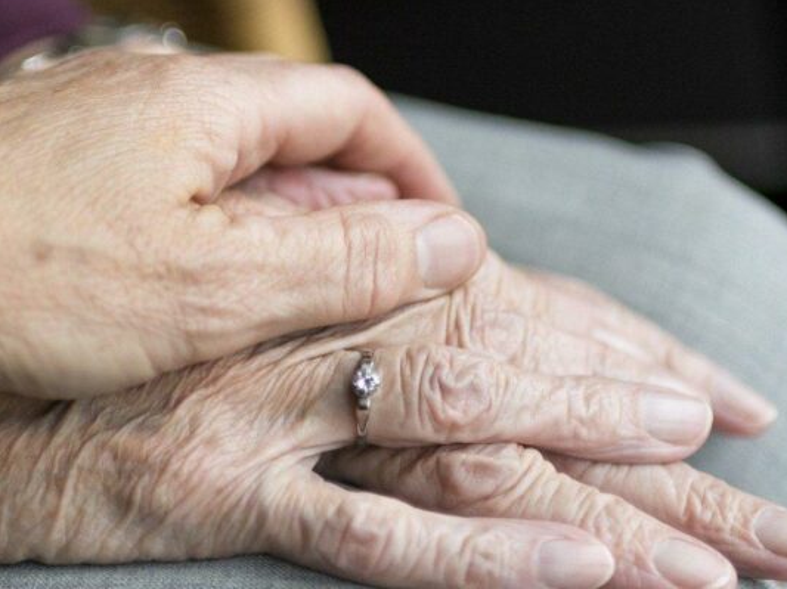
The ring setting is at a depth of 15.1 inches.
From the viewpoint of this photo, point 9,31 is 19.3 inches away.
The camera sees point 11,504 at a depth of 14.9 inches.
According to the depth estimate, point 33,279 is 14.3 inches from the camera.
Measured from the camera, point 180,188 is 14.8 inches away.
